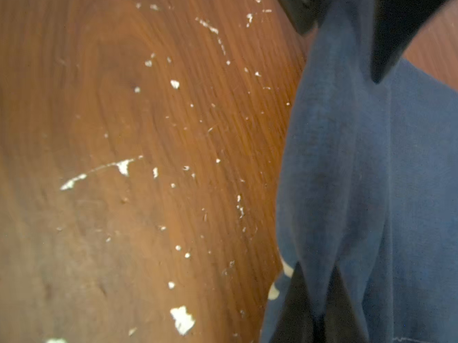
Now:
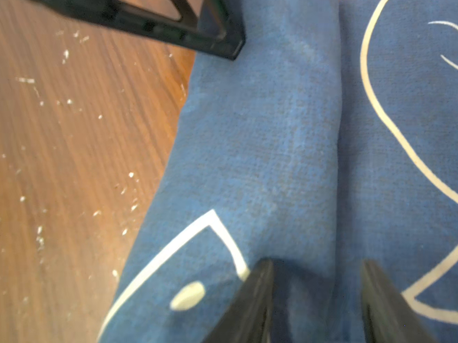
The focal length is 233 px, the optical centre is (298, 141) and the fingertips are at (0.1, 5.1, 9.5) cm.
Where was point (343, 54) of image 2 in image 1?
[448, 135]
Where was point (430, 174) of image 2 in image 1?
out of view
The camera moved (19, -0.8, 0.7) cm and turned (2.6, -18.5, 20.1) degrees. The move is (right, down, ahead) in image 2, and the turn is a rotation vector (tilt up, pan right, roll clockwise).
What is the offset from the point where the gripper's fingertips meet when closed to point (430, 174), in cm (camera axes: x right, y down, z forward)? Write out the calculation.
Same point in image 1: out of view, so can't triangulate
Depth by eye ≈ 13.8 cm
Right of the camera = (x − centre x) × depth / focal length = (430 − 298) × 13.8 / 233 = 7.8 cm
Down from the camera = (y − centre y) × depth / focal length = (174 − 141) × 13.8 / 233 = 2.0 cm
From the fingertips = (right, down, depth) − fingertips = (7.8, 2.0, 13.8) − (0.1, 5.1, 9.5) = (7.7, -3.1, 4.3) cm
Between the fingers? no
